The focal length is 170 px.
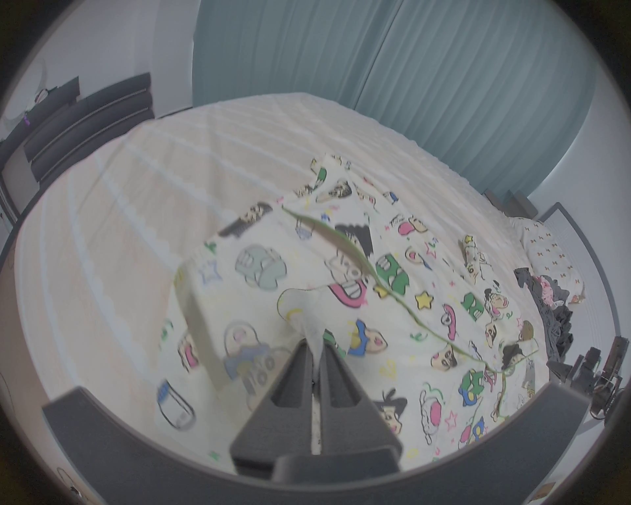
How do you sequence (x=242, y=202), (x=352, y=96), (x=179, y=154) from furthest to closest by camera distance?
(x=352, y=96) → (x=179, y=154) → (x=242, y=202)

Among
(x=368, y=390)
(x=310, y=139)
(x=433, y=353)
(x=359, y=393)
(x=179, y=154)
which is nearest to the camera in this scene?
(x=359, y=393)

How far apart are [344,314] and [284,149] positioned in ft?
1.00

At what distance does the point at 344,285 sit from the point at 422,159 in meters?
0.75

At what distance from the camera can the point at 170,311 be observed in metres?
0.10

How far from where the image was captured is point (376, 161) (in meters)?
0.38

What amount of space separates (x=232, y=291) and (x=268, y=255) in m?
0.05

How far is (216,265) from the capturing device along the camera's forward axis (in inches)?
5.44

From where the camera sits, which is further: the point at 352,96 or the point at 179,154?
the point at 352,96

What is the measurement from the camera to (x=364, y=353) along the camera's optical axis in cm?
12.8

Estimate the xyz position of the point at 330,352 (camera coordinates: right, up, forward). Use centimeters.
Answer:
(0.8, -5.1, 7.8)

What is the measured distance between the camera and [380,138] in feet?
1.84

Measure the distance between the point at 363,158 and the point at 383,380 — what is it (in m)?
0.41

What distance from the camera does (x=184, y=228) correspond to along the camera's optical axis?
5.93 inches

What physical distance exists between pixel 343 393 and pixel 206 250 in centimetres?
15.3

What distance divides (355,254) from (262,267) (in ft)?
0.32

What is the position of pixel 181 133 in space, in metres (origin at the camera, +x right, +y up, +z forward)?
(-0.279, 0.250, 0.256)

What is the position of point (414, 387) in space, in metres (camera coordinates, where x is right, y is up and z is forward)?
(0.093, -0.125, 0.117)

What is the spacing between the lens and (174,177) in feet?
0.61

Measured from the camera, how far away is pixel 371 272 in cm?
16.8

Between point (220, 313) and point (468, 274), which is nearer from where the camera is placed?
point (220, 313)

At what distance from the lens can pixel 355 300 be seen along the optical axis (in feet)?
0.49

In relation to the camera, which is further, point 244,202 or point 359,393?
point 244,202
